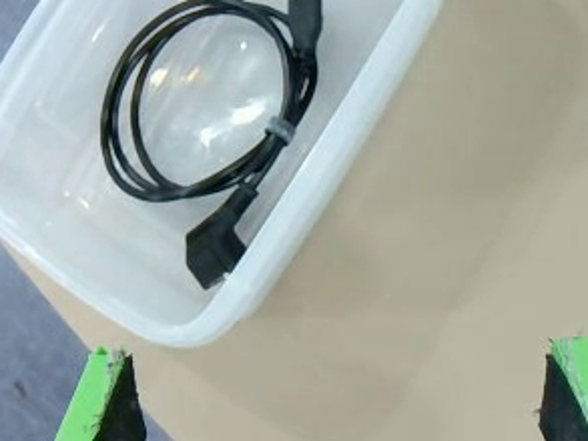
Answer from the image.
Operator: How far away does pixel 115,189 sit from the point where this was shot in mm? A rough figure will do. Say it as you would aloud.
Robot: five hundred three millimetres
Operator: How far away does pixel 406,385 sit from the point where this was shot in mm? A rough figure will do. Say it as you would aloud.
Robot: four hundred forty-seven millimetres
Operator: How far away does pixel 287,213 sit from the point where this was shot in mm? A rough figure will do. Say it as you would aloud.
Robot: three hundred seventy millimetres
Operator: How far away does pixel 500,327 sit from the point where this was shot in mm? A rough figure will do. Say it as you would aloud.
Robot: four hundred thirty-nine millimetres
